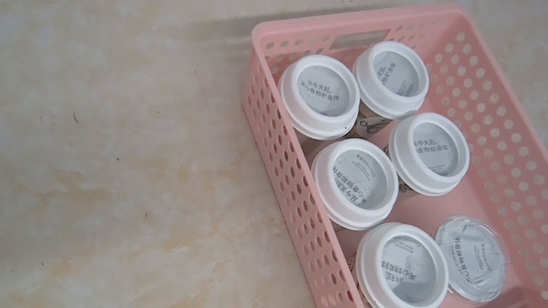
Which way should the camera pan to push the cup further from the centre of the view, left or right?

Left.

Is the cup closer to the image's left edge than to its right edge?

No.

